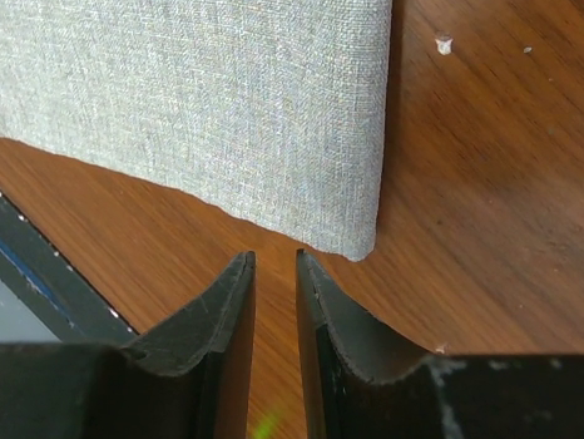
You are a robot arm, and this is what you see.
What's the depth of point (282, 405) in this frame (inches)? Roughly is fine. 12 inches.
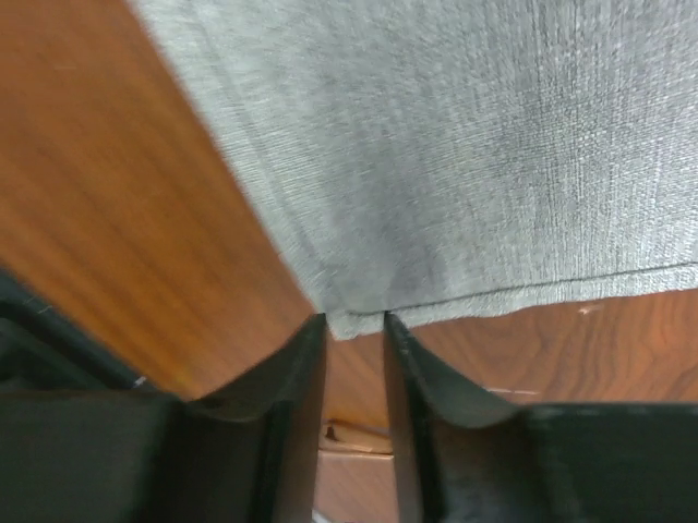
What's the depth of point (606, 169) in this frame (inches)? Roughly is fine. 4 inches.
